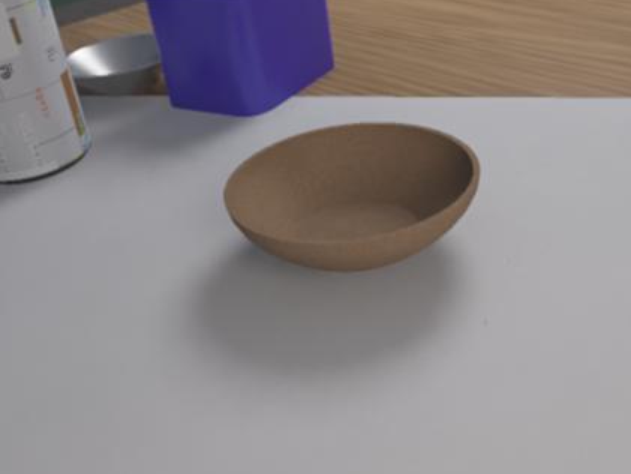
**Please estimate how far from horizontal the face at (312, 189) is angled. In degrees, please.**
40

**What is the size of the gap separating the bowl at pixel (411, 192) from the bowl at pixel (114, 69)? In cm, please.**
18.5

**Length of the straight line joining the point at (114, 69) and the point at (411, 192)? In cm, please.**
30.5

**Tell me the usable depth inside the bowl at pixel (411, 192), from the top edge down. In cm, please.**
2.7

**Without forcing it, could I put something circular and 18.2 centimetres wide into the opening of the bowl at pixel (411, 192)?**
no

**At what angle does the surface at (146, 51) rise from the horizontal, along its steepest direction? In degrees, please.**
40

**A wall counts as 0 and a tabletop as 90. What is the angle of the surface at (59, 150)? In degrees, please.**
0

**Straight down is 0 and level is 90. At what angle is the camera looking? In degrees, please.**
59

